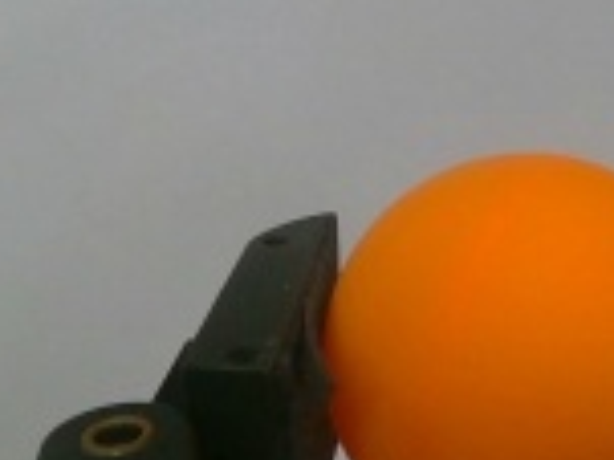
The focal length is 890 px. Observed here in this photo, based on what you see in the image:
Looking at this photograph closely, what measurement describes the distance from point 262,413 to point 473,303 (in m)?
0.022

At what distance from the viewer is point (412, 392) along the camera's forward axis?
3.23 inches

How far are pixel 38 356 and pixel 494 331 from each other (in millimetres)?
174

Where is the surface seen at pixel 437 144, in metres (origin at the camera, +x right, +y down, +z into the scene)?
(0.040, -0.025, 0.263)

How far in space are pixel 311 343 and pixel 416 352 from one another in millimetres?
11

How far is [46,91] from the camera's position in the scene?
0.269 m

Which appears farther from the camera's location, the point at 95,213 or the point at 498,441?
the point at 95,213

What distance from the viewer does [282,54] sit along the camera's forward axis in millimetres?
277

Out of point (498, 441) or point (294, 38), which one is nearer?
point (498, 441)

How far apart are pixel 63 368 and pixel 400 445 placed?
16.1cm

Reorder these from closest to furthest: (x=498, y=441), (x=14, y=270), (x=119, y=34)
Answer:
(x=498, y=441)
(x=14, y=270)
(x=119, y=34)

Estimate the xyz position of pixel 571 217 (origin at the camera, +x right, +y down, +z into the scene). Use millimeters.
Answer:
(26, -1, 85)

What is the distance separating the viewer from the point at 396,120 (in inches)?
10.52

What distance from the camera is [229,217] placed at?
0.820 ft

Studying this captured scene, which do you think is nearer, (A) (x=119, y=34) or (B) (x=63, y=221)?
(B) (x=63, y=221)

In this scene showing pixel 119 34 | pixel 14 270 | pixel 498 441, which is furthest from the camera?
pixel 119 34

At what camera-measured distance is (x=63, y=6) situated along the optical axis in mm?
284

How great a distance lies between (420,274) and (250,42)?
20.6 cm

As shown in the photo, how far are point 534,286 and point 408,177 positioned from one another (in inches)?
7.06

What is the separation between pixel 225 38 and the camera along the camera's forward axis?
28.0 cm

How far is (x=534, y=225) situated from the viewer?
8.4 cm

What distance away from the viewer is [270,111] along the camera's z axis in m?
0.267

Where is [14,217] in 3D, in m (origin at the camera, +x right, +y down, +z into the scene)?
(-0.077, -0.003, 0.249)
